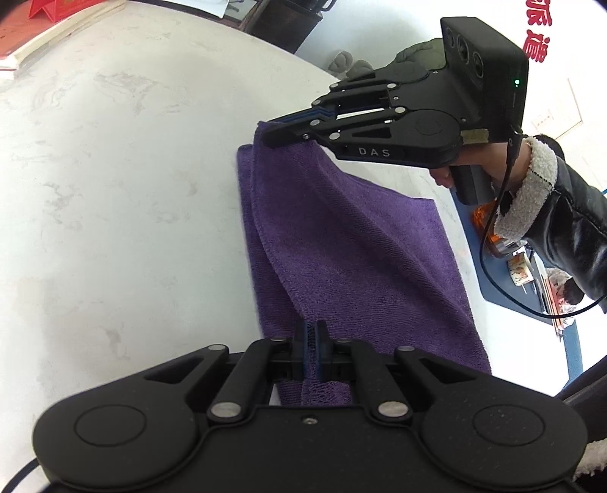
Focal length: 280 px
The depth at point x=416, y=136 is 155mm.
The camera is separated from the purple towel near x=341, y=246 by 271mm.
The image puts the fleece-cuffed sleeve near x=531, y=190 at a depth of 185mm.
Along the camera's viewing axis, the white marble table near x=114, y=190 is 169mm out.
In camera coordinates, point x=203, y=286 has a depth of 183mm.
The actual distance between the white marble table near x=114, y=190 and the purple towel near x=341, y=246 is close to 206mm.
